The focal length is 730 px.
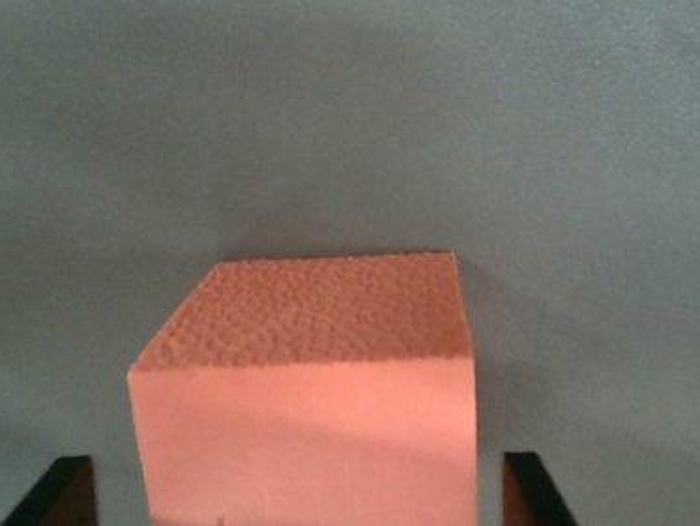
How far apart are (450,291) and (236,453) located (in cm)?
5.4

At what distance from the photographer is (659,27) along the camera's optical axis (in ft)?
0.511

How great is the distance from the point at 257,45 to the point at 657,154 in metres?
0.095

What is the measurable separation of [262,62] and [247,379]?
0.078m

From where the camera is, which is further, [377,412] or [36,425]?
[36,425]

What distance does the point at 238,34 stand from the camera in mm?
162

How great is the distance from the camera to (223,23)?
0.531 feet

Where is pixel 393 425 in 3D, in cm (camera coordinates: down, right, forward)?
(2.6, 0.7, 12.0)

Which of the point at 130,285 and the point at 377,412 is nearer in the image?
the point at 377,412

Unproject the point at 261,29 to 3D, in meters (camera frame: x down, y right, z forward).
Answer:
(-0.053, -0.020, 0.162)

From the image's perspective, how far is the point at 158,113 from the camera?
16.9 cm

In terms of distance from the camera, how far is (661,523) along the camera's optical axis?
0.194 metres

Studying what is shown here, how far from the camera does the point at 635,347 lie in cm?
17.9

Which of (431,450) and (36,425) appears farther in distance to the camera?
(36,425)

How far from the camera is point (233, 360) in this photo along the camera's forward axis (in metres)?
0.124

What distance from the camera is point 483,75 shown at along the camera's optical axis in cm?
16.2

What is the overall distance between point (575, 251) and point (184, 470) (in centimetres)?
10.2

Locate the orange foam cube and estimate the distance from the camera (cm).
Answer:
(306,467), 12.3 cm
